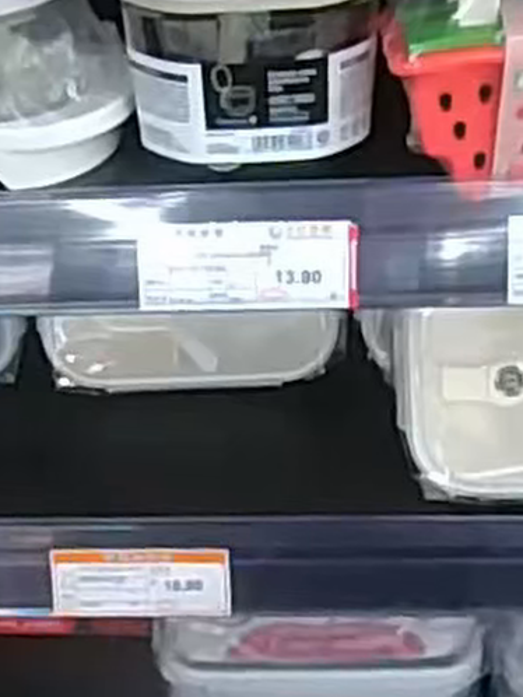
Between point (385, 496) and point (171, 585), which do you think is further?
point (385, 496)

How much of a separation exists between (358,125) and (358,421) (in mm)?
267

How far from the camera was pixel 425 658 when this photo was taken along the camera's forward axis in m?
0.705

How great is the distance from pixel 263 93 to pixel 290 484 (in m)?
0.325

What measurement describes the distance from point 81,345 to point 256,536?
157mm

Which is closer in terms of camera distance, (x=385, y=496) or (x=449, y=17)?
(x=449, y=17)

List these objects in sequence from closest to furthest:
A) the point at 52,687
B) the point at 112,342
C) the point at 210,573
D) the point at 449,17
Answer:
the point at 449,17 → the point at 210,573 → the point at 112,342 → the point at 52,687

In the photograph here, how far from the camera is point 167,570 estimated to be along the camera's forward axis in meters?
0.610

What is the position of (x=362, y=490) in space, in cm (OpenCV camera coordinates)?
(6.4, 8.9, 73.1)

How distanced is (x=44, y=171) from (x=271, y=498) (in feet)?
1.001

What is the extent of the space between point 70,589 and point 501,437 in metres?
0.246

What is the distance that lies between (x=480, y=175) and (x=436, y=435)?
0.177 metres

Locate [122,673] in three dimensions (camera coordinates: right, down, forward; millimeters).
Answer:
(-104, 238, 844)

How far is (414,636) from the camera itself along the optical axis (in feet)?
2.205

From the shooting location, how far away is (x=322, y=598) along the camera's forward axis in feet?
2.030

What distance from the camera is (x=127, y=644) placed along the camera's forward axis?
84.2 cm

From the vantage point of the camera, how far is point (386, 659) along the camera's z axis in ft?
2.333

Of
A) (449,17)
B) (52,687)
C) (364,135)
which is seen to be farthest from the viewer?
(52,687)

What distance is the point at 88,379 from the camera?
2.258 feet

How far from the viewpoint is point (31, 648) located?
0.849m

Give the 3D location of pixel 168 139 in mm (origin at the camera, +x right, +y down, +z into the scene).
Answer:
(-43, -97, 511)

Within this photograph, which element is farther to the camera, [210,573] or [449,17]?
[210,573]

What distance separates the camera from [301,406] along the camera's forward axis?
730 millimetres
